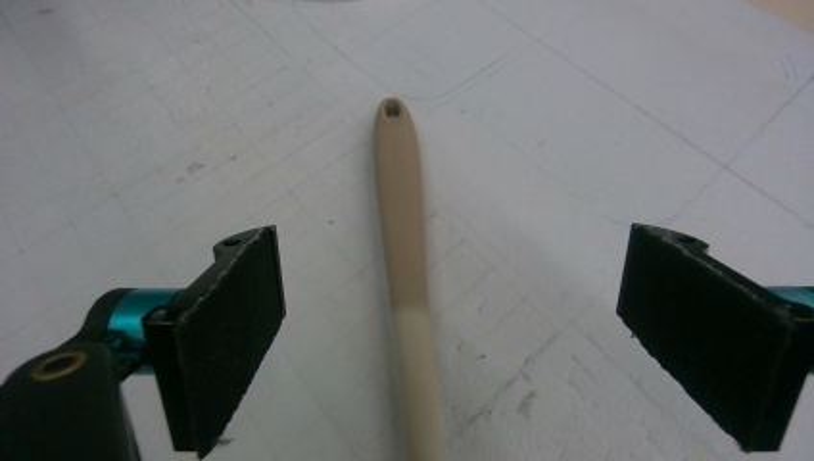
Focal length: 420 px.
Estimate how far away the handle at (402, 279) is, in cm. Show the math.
True size ≈ 1.6 cm
Opposite edges: (388, 281), (426, 278)
Size in pixels = √((426 - 388)² + (281 - 278)²) = 38 px
Distance from the camera = focal length × true size / size in pixels = 420 × 1.6 / 38 = 17.7 cm
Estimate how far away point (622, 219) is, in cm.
19.9
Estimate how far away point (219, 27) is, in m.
0.267
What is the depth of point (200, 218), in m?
0.198
